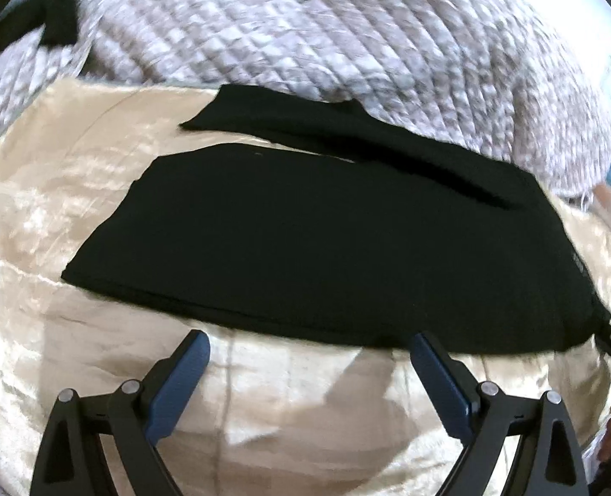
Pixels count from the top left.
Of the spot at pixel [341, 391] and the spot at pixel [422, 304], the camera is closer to the spot at pixel [341, 391].
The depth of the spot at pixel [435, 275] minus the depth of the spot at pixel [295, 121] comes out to -8.6 centimeters.
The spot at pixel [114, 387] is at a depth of 8.5 centimeters.
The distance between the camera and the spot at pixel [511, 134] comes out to 39.0 centimeters.
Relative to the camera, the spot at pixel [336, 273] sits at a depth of 15.0 centimeters.
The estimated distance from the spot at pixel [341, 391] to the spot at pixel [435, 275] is 10.3 centimeters.
